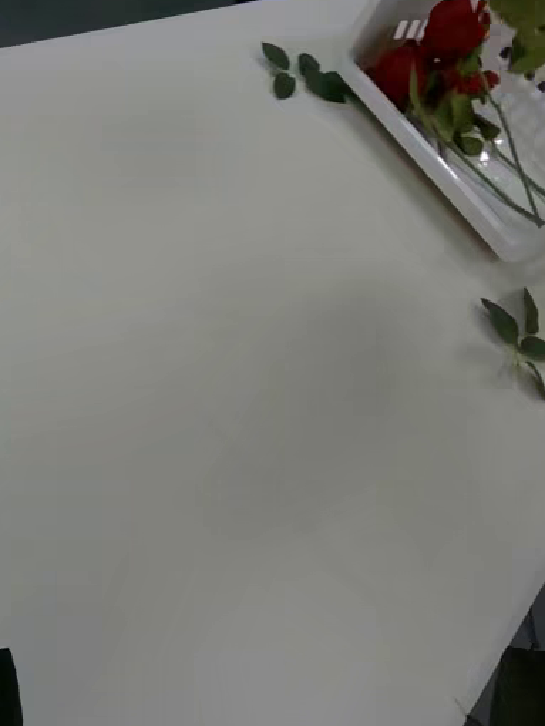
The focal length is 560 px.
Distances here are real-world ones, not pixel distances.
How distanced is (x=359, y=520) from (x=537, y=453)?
216 mm

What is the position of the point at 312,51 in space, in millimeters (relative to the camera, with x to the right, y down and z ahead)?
(54, -425, 780)

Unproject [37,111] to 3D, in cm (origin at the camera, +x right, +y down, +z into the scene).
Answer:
(-22.9, -24.5, 54.7)

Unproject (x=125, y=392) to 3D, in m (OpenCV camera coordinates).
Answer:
(-0.113, 0.023, 0.426)

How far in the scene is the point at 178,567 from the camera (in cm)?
37.2

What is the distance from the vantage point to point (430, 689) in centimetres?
38.7

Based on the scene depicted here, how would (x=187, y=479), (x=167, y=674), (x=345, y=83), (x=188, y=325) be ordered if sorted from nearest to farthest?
(x=167, y=674), (x=187, y=479), (x=188, y=325), (x=345, y=83)

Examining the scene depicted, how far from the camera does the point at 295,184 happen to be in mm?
622

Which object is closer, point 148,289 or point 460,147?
point 148,289

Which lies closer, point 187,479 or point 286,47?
point 187,479

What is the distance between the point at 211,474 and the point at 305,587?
0.348ft

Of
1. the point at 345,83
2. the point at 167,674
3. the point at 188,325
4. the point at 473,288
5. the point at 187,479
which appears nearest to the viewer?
the point at 167,674

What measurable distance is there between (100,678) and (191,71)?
631 mm

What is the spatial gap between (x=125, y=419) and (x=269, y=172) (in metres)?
0.34

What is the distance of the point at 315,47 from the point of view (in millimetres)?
789

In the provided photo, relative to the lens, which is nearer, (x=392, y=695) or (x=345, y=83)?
(x=392, y=695)

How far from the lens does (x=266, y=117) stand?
2.192 ft

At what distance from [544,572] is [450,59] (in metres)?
0.60

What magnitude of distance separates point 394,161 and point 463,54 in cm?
15.1

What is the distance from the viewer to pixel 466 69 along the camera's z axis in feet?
2.35

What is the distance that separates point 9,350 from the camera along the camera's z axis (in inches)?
16.16

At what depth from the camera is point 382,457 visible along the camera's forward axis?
0.47m

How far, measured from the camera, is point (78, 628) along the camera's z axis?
0.33 m
